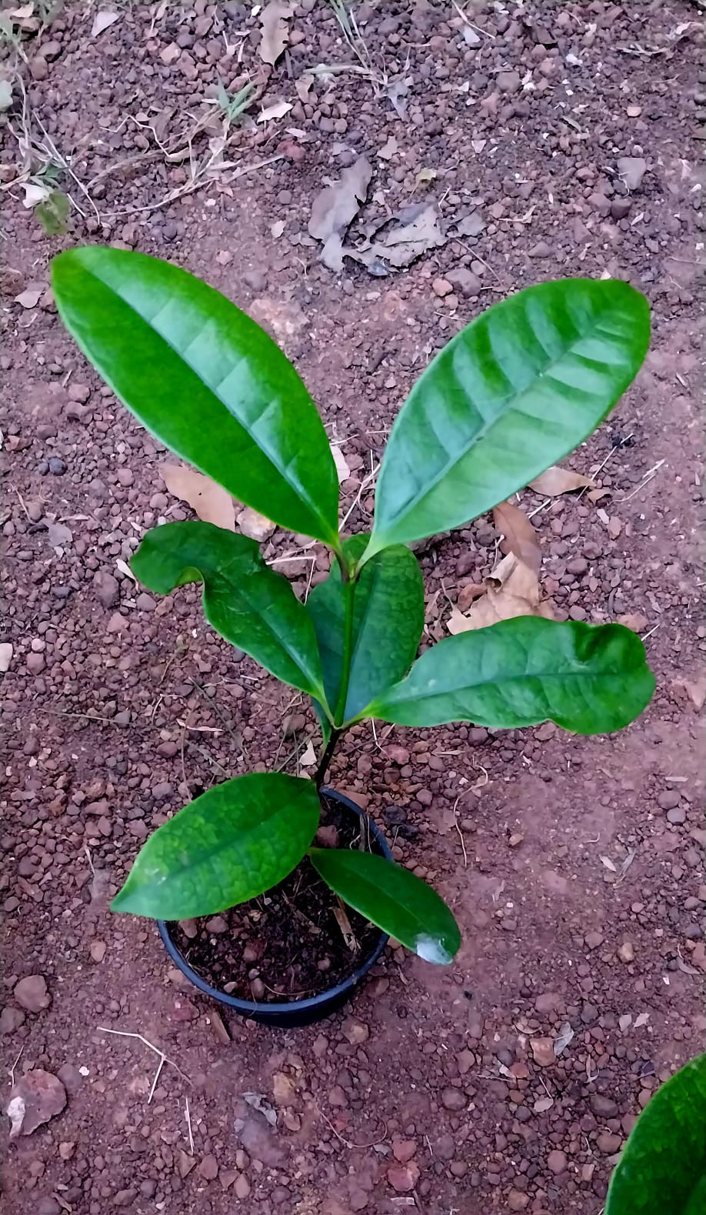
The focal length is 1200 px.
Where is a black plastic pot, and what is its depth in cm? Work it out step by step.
Position in the image: (291, 1007)
Edges: (242, 1015), (390, 852)
Size in the image = sqrt((390 - 242)**2 + (1015 - 852)**2) = 220 px
True size ~ 11.7 cm
Distance = focal length * true size / size in the image = 1200 * 11.7 / 220 = 63.8 cm
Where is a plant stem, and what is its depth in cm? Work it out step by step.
Position in the image: (343, 677)
Edges: (318, 786), (343, 560)
Size in the image = sqrt((343 - 318)**2 + (786 - 560)**2) = 227 px
True size ~ 9.7 cm
Distance = focal length * true size / size in the image = 1200 * 9.7 / 227 = 51.3 cm
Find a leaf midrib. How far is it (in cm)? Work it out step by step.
Position in the image: (220, 398)
Edges: (81, 262), (329, 530)
Size in the image = sqrt((329 - 81)**2 + (530 - 262)**2) = 365 px
True size ~ 14.1 cm
Distance = focal length * true size / size in the image = 1200 * 14.1 / 365 = 46.4 cm
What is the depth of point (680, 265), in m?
0.892
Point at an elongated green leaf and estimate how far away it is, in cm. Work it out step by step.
Position in the image: (203, 381)
Edges: (67, 252), (337, 516)
Size in the image = sqrt((337 - 67)**2 + (516 - 252)**2) = 378 px
True size ~ 14.0 cm
Distance = focal length * true size / size in the image = 1200 * 14.0 / 378 = 44.4 cm
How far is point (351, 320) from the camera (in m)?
0.880
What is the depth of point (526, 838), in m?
0.739
